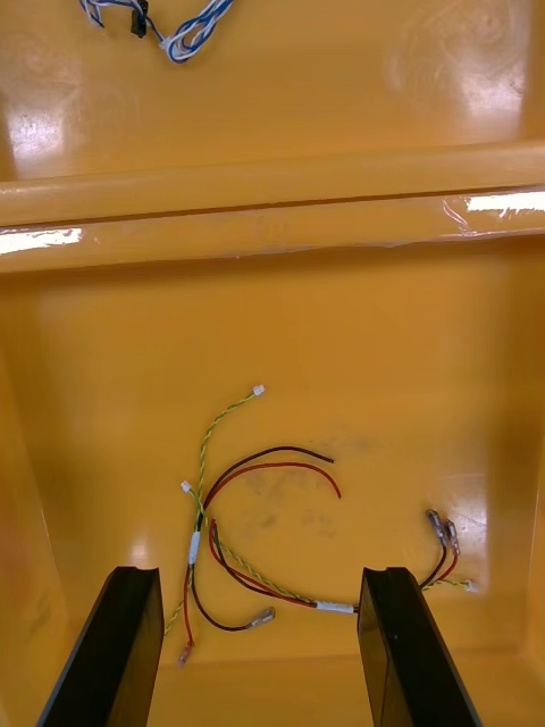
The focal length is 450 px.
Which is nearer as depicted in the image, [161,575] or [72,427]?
[72,427]

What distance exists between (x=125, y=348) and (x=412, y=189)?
0.531 ft

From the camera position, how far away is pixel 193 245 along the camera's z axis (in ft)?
0.545

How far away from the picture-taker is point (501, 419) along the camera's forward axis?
0.834 feet

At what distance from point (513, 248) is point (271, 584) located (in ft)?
0.793

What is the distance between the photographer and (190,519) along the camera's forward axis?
27.2cm

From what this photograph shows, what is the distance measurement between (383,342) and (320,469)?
82 mm

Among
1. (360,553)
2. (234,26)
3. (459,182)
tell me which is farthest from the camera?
(360,553)

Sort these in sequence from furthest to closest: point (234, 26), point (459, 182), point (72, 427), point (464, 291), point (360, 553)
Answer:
1. point (360, 553)
2. point (72, 427)
3. point (464, 291)
4. point (234, 26)
5. point (459, 182)

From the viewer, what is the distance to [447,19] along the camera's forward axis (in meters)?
0.201

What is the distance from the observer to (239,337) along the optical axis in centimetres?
24.1

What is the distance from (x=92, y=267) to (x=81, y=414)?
0.112m

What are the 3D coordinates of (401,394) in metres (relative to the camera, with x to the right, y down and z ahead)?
(0.077, 0.018, 0.250)

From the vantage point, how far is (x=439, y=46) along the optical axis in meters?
0.204

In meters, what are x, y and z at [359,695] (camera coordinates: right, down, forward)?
(0.061, 0.210, 0.280)

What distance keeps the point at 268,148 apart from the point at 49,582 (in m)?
0.283

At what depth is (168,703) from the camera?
283 mm

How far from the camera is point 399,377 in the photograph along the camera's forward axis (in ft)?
0.811

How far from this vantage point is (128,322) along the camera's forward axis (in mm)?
239

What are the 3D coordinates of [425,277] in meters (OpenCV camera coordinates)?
(0.085, -0.044, 0.233)

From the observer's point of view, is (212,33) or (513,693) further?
(513,693)

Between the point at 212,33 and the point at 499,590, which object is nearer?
the point at 212,33

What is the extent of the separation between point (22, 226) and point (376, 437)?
20.2 centimetres
